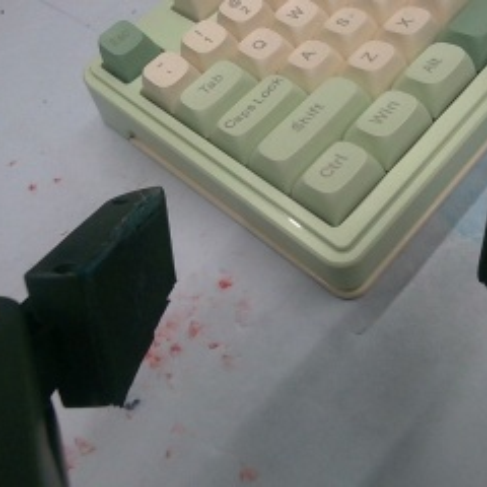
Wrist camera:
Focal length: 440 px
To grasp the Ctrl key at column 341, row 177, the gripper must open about 2.2 centimetres.
